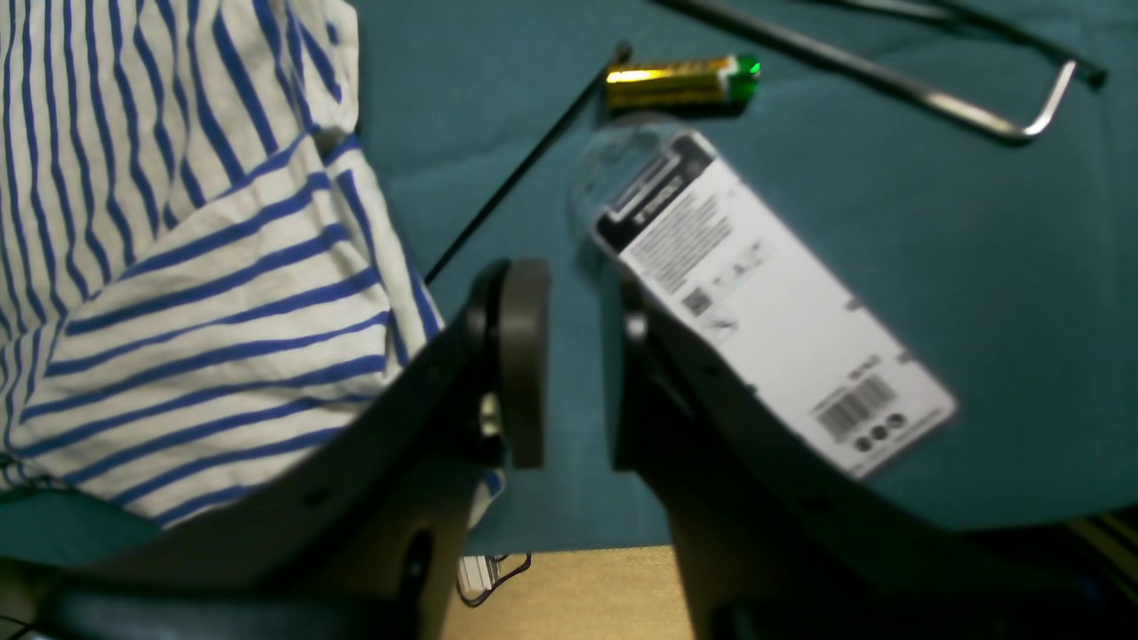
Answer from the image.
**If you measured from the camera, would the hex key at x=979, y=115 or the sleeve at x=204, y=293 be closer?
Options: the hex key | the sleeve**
the hex key

